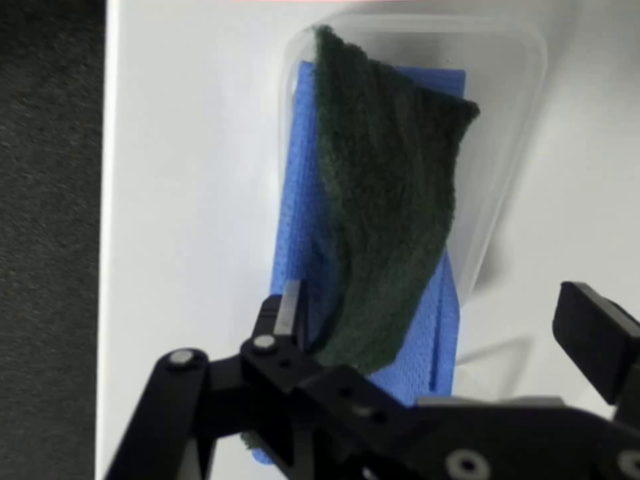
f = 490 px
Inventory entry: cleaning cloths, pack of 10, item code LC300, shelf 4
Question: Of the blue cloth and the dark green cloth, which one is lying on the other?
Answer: The dark green cloth is lying on the blue cloth.

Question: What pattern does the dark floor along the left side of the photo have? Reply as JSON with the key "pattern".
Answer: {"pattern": "speckled"}

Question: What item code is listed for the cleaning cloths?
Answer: LC300

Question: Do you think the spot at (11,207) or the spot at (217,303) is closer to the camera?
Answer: spot at (217,303)

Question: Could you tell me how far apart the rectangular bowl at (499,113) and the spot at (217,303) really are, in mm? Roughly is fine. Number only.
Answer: 204

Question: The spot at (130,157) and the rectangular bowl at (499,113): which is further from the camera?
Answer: rectangular bowl at (499,113)

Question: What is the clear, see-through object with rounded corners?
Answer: A plastic container

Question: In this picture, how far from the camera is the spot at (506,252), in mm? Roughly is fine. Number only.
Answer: 364

